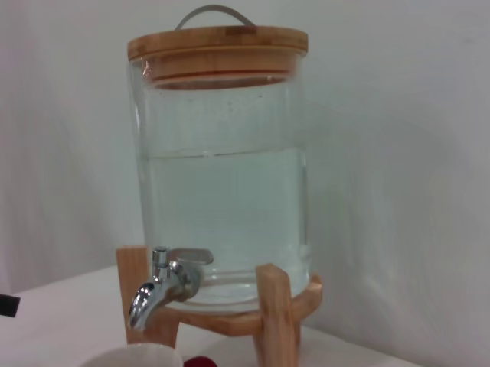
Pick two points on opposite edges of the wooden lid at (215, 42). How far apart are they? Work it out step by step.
Physical size ~ 14.1 cm
Edges: (128, 45), (307, 39)
Apparent size = sqrt((307 - 128)**2 + (45 - 39)**2) = 179 px
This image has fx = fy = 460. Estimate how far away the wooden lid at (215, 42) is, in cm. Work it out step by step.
Depth = focal length * physical size / apparent size = 460 * 14.1 / 179 = 36.2 cm
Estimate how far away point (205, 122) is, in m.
0.36
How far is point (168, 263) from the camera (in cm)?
35.9
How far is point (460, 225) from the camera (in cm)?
43.5
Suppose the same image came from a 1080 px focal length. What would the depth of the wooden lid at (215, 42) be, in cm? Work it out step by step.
Depth = focal length * physical size / apparent size = 1080 * 14.1 / 179 = 85.1 cm
